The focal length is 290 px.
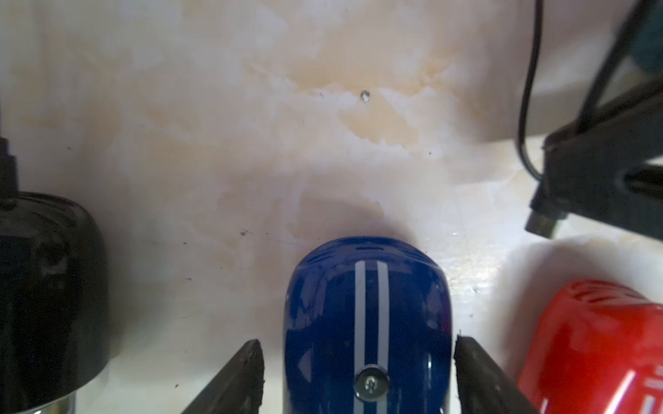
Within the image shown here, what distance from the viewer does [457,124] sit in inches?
4.02

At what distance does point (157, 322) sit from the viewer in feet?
0.388

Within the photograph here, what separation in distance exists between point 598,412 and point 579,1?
13.0 centimetres

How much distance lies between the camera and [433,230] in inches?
4.28

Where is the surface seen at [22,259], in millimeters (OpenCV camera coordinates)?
(-88, 14, 90)

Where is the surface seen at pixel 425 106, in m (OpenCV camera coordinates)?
(0.035, -0.035, 0.102)

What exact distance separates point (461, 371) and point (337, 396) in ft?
0.128

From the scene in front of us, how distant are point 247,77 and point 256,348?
86mm

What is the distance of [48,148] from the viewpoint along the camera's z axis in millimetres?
109

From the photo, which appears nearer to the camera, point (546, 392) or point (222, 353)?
point (546, 392)

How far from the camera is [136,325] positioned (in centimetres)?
11.9

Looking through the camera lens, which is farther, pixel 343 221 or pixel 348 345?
pixel 343 221

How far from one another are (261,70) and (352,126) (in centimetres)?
3.7

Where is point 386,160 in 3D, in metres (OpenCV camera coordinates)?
(0.021, -0.016, 0.105)

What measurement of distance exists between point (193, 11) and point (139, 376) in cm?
13.1

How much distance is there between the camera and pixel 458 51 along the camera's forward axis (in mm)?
98

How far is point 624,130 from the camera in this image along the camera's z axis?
0.183ft

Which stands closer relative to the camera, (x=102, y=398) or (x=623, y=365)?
(x=623, y=365)

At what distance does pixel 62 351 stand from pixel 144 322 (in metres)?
0.025

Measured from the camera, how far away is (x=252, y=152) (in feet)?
0.350

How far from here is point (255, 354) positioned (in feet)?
0.305
